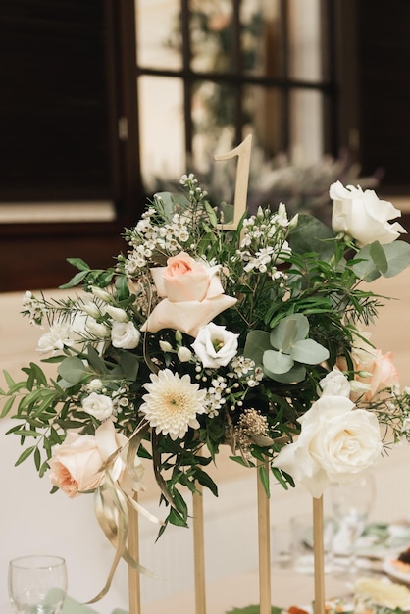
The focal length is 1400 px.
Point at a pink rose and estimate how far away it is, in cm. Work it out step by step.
Location: (186, 295)
Edges: (151, 332), (217, 265)
Apparent size = √((217 − 151)² + (332 − 265)²) = 94 px
Real size ≈ 9.6 cm
Distance = focal length × real size / apparent size = 1400 × 9.6 / 94 = 143.0 cm
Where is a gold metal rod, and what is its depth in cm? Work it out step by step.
Location: (199, 551)
Edges: (197, 484), (200, 613)
Apparent size = √((200 − 197)² + (613 − 484)²) = 129 px
Real size ≈ 14.8 cm
Distance = focal length × real size / apparent size = 1400 × 14.8 / 129 = 160.6 cm
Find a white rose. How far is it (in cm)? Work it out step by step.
Location: (332, 444)
Edges: (292, 476), (372, 413)
Apparent size = √((372 − 292)² + (476 − 413)²) = 102 px
Real size ≈ 10.2 cm
Distance = focal length × real size / apparent size = 1400 × 10.2 / 102 = 140.0 cm
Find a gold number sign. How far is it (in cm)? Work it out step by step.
Location: (239, 180)
Edges: (234, 230), (246, 136)
Apparent size = √((246 − 234)² + (230 − 136)²) = 95 px
Real size ≈ 10.4 cm
Distance = focal length × real size / apparent size = 1400 × 10.4 / 95 = 153.3 cm
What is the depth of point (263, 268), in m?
1.452
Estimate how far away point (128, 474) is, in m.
1.434
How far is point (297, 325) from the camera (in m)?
1.438
